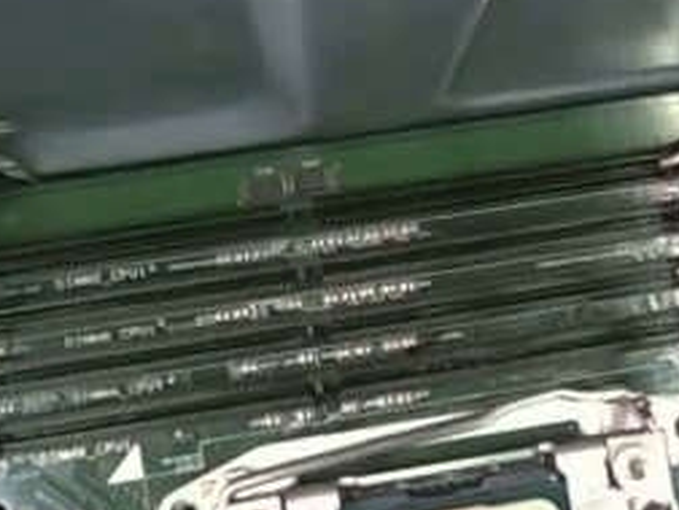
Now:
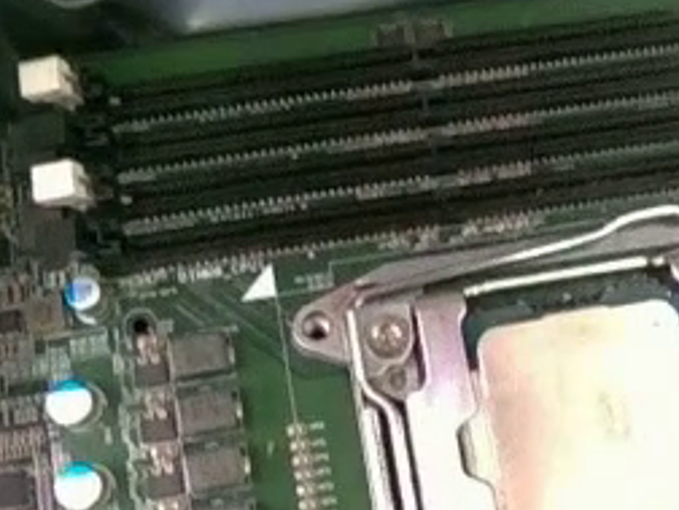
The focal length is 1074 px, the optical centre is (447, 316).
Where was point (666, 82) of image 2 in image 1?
[567, 242]
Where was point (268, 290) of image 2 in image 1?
[134, 472]
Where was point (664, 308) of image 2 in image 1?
[545, 507]
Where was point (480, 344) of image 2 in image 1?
out of view
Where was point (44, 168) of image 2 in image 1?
out of view
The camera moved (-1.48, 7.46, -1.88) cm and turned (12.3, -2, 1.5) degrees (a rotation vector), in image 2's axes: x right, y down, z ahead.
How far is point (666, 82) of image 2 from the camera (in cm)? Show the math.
In image 1: (567, 242)
Lens distortion: small
Without the rotation = (567, 242) rotated by (-12.3, 2, -1.5) degrees = (607, 470)
Parallax in y = 470 - 82 = 388 px
Pixels from centre = 470 - 316 = 154 px
Depth = (focal length * move down - pixels from centre * move ahead) / parallax = (1074 * 7.46 - 154 * (-1.88)) / 388 = (8012.04 - (-289.52)) / 388 = 8301.56 / 388 = 21.4 cm
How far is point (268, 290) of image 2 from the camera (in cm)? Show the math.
In image 1: (134, 472)
Lens distortion: small
Without the rotation = (134, 472) rotated by (-12.3, 2, -1.5) degrees = (165, 724)
Parallax in y = 724 - 290 = 434 px
Pixels from centre = 724 - 316 = 408 px
Depth = (focal length * move down - pixels from centre * move ahead) / parallax = (1074 * 7.46 - 408 * (-1.88)) / 434 = (8012.04 - (-767.04)) / 434 = 8779.08 / 434 = 20.2 cm
